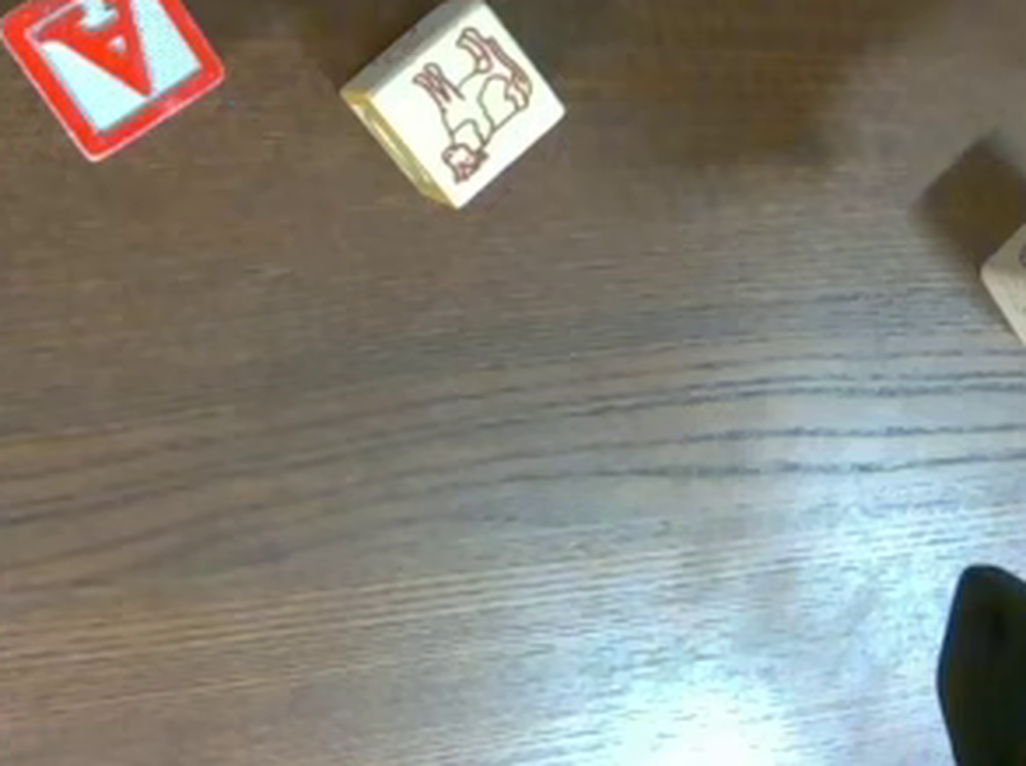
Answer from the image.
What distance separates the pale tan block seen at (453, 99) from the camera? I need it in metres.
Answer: 0.225
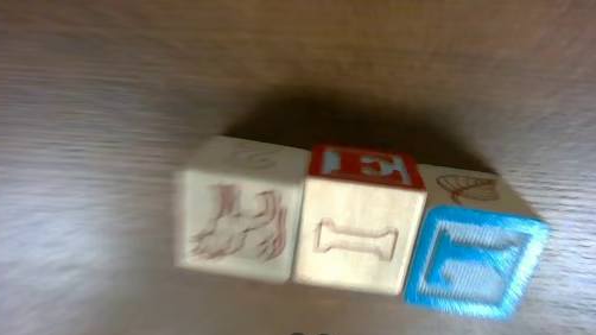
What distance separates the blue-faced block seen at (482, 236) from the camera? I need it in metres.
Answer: 0.090
